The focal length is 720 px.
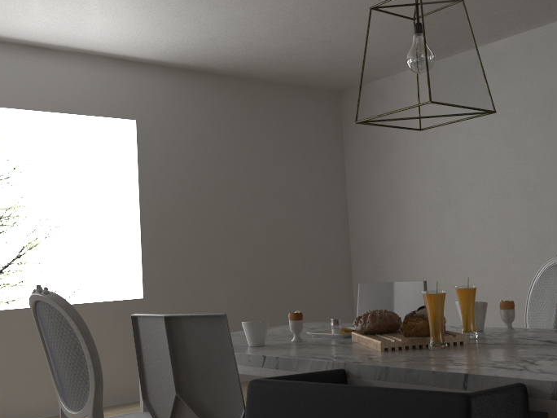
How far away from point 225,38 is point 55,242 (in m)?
1.86

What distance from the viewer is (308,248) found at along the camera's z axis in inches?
238

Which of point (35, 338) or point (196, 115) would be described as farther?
point (196, 115)

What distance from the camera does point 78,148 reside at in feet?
17.5

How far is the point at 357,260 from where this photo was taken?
247 inches

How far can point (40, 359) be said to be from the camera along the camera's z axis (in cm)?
462

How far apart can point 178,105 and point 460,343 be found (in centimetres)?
374

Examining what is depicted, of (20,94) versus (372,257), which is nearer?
(20,94)

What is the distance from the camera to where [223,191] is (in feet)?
18.3

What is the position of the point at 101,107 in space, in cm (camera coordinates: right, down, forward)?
(-122, -69, 504)

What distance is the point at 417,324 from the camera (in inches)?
82.7

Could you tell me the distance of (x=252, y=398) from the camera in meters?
1.63

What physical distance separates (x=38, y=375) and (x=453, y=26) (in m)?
3.56

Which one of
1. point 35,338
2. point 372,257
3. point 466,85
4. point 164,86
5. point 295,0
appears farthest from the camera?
point 372,257

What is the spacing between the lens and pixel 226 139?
565 cm

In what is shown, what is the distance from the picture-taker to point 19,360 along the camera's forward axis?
4.54m

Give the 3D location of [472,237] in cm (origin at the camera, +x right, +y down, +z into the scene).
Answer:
(144, 21, 529)

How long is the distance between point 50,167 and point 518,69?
337 centimetres

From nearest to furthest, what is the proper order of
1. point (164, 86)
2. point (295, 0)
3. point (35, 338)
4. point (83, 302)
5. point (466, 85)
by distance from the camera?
1. point (466, 85)
2. point (295, 0)
3. point (35, 338)
4. point (83, 302)
5. point (164, 86)

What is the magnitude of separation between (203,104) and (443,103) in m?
3.73

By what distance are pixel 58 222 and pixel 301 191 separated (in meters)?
1.97

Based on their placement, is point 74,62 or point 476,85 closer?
point 476,85

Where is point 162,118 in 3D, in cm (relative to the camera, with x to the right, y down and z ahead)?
(-84, -66, 532)
